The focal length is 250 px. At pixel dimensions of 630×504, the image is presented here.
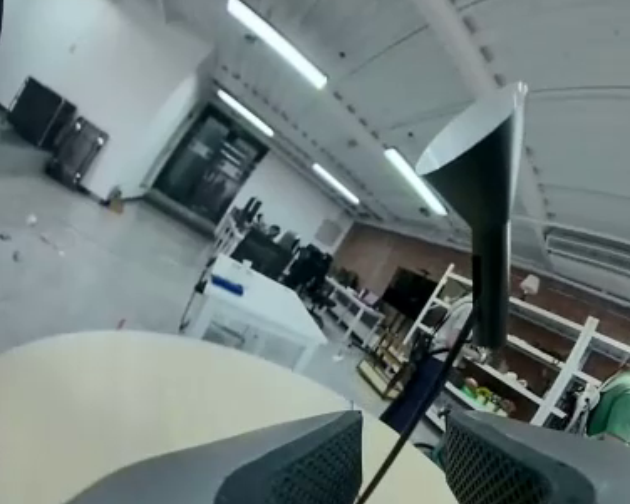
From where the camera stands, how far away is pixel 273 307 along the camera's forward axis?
1287 mm

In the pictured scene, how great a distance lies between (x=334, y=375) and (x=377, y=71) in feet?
10.671

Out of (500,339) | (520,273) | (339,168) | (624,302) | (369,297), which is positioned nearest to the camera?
(500,339)

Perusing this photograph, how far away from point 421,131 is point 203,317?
2.782m

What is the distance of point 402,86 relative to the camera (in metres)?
2.199

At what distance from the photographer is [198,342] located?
0.651 m

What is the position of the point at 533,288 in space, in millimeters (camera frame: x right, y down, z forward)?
(2390, 346, 2083)

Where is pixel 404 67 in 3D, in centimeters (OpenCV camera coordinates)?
(67.8, -169.5, 197.9)

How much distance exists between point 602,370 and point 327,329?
4.097m

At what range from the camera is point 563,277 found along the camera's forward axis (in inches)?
85.17

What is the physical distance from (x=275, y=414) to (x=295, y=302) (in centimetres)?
113.0

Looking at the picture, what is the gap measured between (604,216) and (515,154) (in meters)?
2.720

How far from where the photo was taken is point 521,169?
1754mm

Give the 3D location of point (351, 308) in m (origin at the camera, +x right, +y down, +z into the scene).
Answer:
(0.652, 1.073, 4.687)

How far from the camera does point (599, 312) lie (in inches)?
64.78

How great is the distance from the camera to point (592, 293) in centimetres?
180.2

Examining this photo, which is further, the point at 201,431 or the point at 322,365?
the point at 322,365

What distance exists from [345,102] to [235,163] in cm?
269.8

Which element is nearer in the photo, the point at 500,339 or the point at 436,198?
the point at 500,339

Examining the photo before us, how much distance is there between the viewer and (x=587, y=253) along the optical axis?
1.628 m

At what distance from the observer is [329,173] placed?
4.977 m

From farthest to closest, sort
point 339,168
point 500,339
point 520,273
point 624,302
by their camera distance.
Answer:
point 339,168
point 520,273
point 624,302
point 500,339
